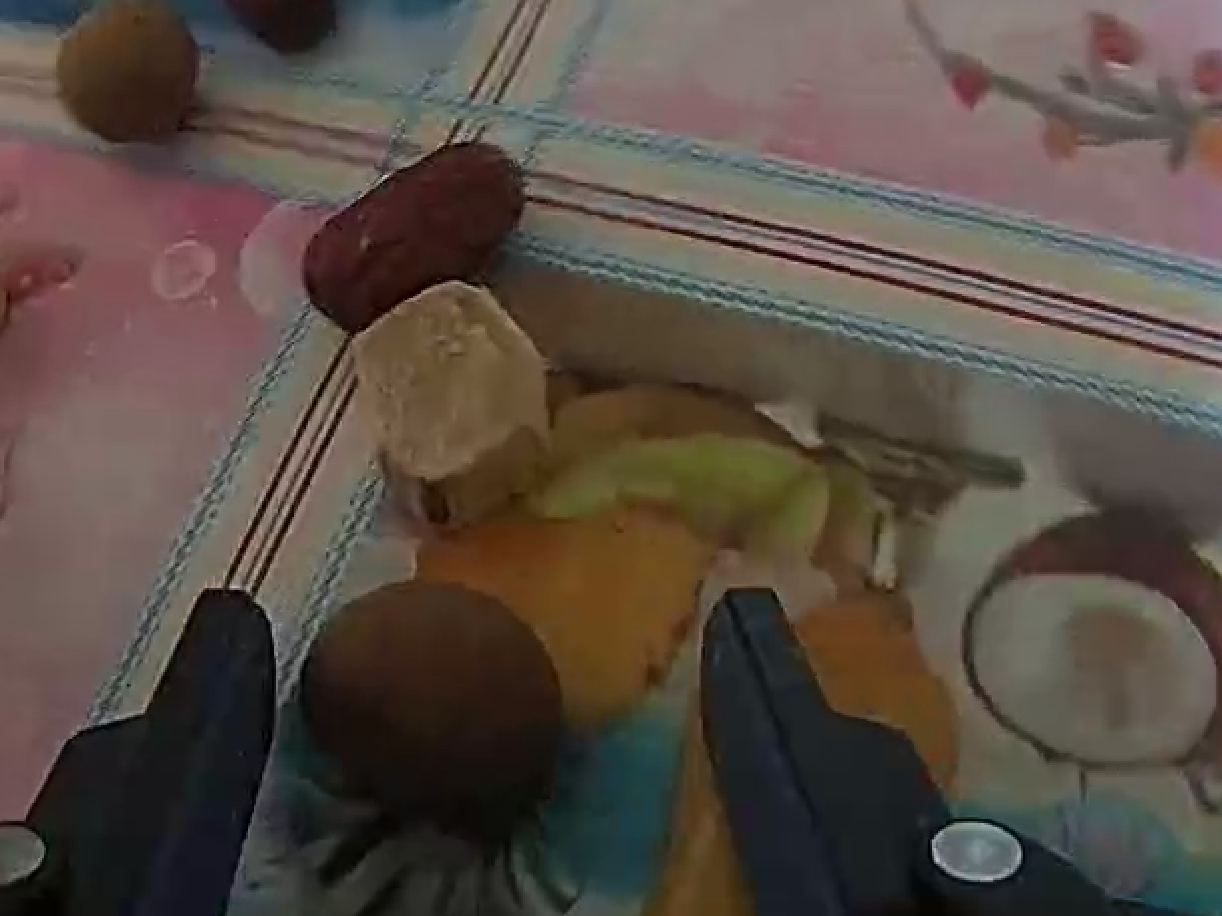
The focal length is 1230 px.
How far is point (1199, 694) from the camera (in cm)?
11.2
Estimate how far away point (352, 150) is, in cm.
17.4
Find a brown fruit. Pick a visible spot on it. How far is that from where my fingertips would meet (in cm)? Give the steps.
Where the fingertips would meet: at (497, 640), depth ≈ 12.9 cm
Brown fruit: at (428, 694), depth ≈ 11.8 cm
Forward = object depth - fingertip depth = 11.8 - 12.9 = -1.1 cm
Right of the fingertips ≈ -0.7 cm
Down from the fingertips ≈ 0.3 cm
Distance = √(forward² + right² + down²) = √((-1.1)² + (-0.7)² + 0.3²) = 1.3 cm
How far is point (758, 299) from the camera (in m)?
0.15
